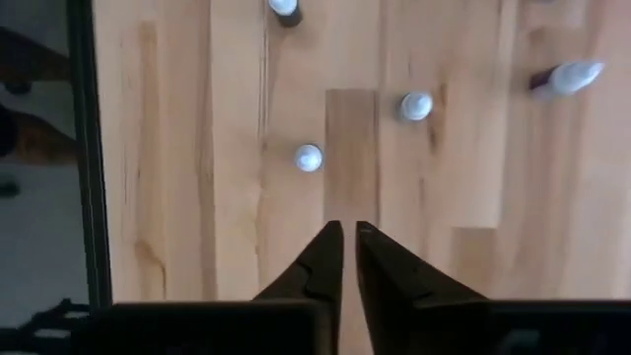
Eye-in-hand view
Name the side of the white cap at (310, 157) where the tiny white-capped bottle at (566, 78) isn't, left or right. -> Left.
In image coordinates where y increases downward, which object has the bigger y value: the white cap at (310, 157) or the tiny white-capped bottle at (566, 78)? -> The white cap.
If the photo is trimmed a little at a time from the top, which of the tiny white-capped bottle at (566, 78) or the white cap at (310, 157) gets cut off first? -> The tiny white-capped bottle.
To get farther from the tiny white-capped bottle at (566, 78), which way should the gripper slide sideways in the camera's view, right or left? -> Left.
